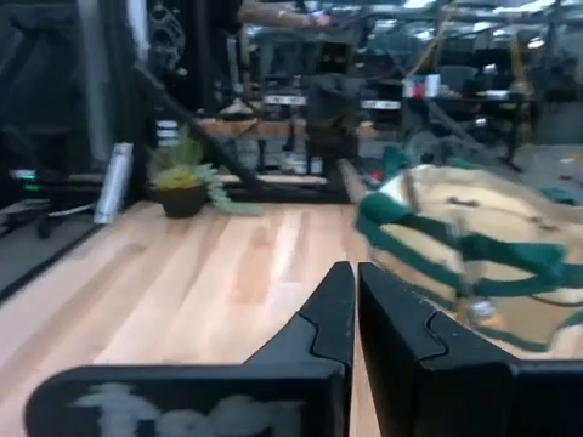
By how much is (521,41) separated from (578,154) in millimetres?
1373

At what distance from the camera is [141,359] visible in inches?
13.88

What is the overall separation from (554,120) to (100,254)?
4872mm

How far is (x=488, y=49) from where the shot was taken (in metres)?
3.85

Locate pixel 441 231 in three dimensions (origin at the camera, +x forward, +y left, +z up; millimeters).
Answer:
(252, -98, -8)

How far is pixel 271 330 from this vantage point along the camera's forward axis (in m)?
0.38

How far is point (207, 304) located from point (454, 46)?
4120 millimetres

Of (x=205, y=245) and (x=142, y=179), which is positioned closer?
(x=205, y=245)

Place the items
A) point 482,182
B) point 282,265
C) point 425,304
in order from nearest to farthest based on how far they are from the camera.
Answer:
point 425,304 < point 482,182 < point 282,265

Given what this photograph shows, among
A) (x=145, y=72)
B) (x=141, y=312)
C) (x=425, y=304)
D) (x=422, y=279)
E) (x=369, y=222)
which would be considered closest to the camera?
(x=425, y=304)

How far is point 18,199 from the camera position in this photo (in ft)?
2.54

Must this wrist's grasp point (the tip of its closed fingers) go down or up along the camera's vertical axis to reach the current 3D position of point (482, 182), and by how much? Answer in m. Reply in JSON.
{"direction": "up", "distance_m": 0.051}

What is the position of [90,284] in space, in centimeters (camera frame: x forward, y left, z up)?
(47.0, 22.8, -7.5)

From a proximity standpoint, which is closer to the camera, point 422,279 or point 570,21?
point 422,279

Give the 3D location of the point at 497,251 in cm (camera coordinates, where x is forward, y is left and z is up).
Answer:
(22.3, -12.1, -2.0)

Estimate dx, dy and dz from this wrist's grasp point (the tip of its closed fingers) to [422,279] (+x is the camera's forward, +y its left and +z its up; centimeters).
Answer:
(14.8, -6.7, -2.3)

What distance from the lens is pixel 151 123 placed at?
712mm

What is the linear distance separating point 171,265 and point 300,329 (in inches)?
18.58

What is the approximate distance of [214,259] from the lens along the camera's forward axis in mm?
526

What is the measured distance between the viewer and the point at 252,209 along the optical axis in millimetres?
690

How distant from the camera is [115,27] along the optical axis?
25.31 inches

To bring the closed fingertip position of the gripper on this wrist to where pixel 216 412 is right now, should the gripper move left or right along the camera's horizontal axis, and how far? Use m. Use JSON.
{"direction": "left", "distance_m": 0.027}

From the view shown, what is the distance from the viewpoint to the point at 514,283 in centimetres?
21.8

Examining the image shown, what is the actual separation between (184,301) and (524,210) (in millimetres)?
348

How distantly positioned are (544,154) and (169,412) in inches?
196.10

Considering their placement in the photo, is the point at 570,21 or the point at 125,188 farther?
the point at 570,21

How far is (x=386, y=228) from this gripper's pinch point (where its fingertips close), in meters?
0.17
